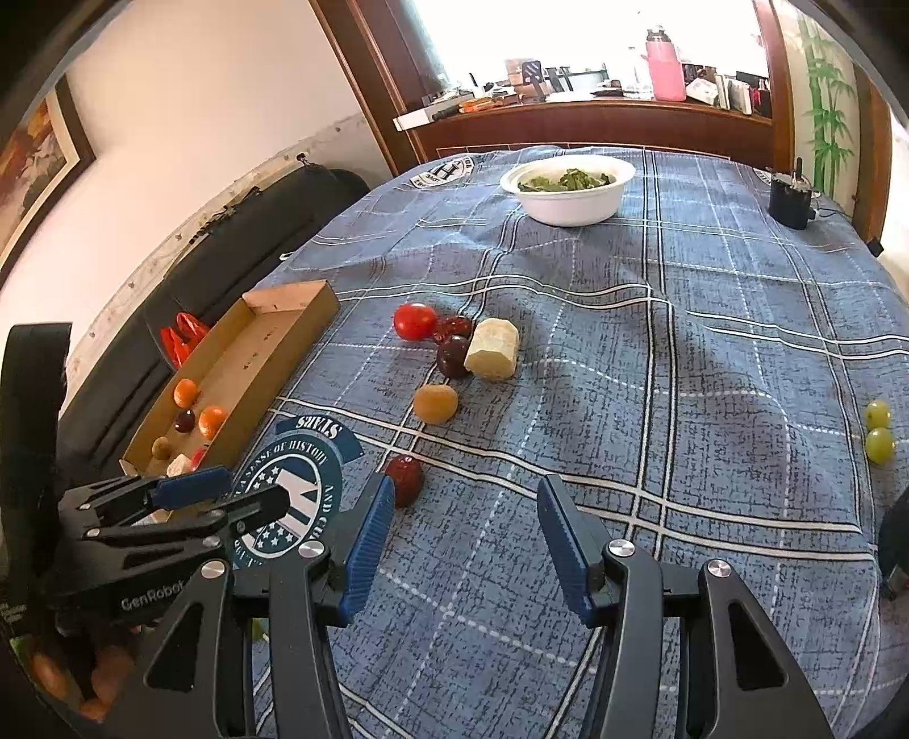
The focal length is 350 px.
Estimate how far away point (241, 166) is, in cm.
105.8
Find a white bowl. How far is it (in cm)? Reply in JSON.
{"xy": [597, 203], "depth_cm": 29.2}
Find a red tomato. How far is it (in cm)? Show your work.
Location: (415, 319)
Opposite edges: (393, 322), (436, 322)
Span in pixels = 436 - 393 = 43 px
Physical span ≈ 3.4 cm
Depth = focal length × physical span / span in pixels = 350 × 3.4 / 43 = 27.7 cm
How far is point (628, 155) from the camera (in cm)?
41.9
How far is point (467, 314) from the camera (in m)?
0.28
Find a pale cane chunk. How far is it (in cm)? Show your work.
Location: (493, 347)
Opposite edges: (485, 379), (504, 319)
Span in pixels = √((504 - 485)² + (379 - 319)²) = 63 px
Physical span ≈ 4.1 cm
Depth = focal length × physical span / span in pixels = 350 × 4.1 / 63 = 22.8 cm
